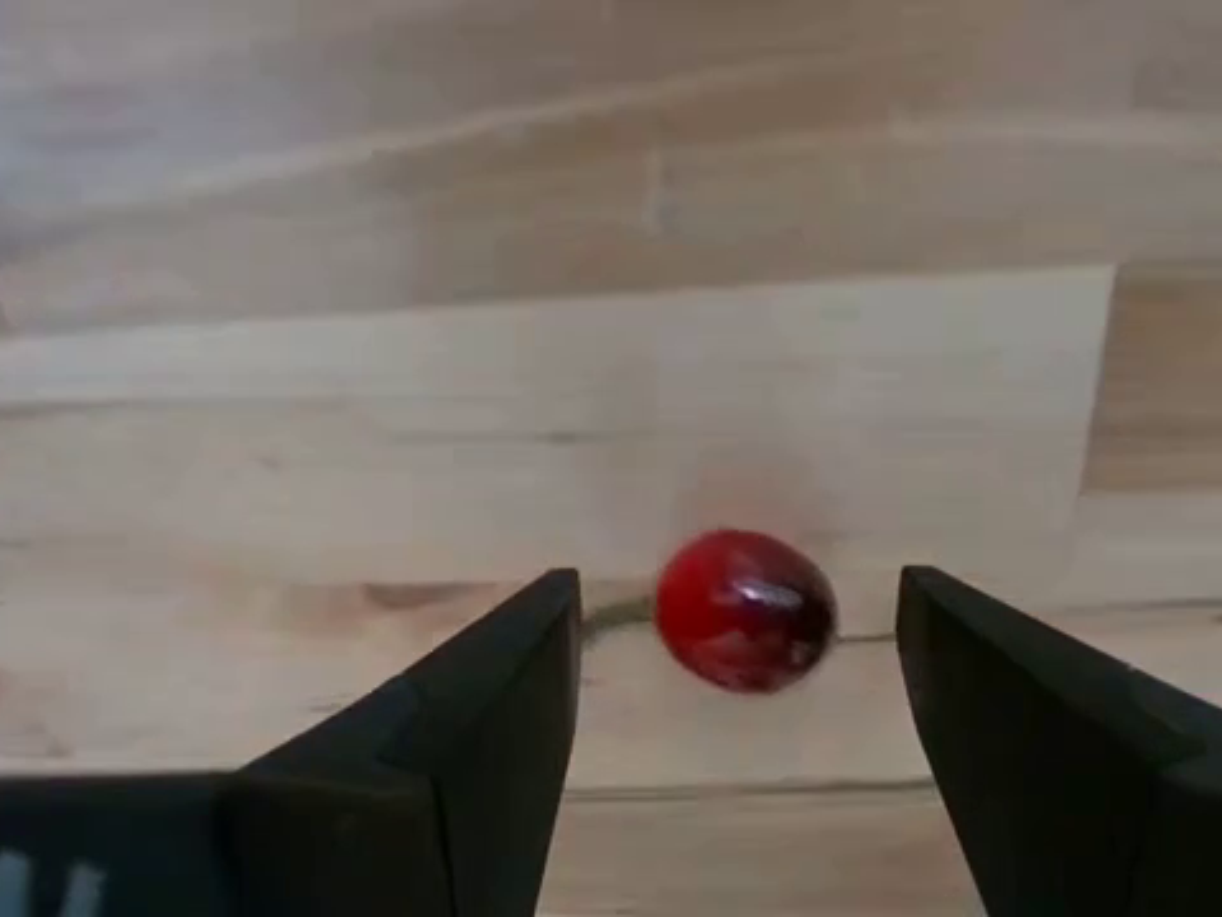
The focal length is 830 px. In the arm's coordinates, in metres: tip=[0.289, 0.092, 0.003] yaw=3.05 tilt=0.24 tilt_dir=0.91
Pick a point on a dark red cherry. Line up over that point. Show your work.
Dark red cherry: pixel (747, 607)
Where the gripper would land: (752, 601)
Error right in the image ≈ -0.001 m
Error up in the image ≈ 0.002 m
Image right, in the arm's axes = (cos(yaw), sin(yaw)) = (cos(3.05), sin(3.05)) = (-0.996, 0.091)
Image up, in the arm's axes = (-sin(yaw), cos(yaw)) = (-0.091, -0.996)
Move = error right × image right + error up × image up = -0.001 × (-0.996, 0.091) + 0.002 × (-0.091, -0.996) = (0.001, -0.002) m
Goal = tip + move = (0.289, 0.092) + (0.001, -0.002) = (0.290, 0.090) m
Length of the move = √(0.001² + (-0.002)²) = 0.002 m
Lined up before moving (within 0.02 m)? 0.002 < 0.02, so yes
